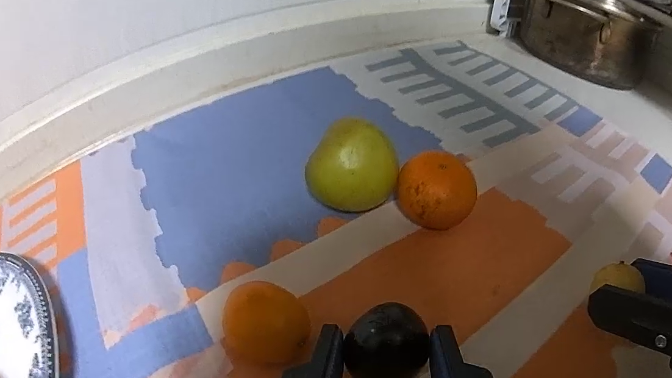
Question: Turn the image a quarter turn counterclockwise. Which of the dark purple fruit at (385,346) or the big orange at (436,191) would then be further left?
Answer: the big orange

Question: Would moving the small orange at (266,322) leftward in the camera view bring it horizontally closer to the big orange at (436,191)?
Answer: no

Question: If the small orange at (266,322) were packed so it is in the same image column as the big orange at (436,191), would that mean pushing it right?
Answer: yes

